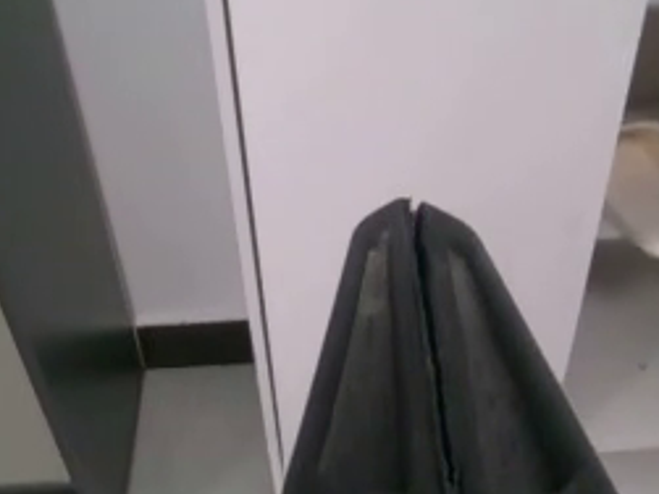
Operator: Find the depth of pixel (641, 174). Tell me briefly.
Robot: Judging by eye, pixel (641, 174) is 66.6 cm from the camera.
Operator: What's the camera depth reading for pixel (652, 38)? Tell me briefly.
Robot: The range from the camera to pixel (652, 38) is 73.0 cm.
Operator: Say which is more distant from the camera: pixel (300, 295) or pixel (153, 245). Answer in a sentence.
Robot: Of the two, pixel (300, 295) and pixel (153, 245), the farther is pixel (153, 245).
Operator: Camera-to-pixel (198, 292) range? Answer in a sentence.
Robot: The estimated depth of pixel (198, 292) from the camera is 91.3 cm.
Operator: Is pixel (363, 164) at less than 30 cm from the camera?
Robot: no
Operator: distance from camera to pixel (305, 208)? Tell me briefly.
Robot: From the lens, pixel (305, 208) is about 53.5 cm away.
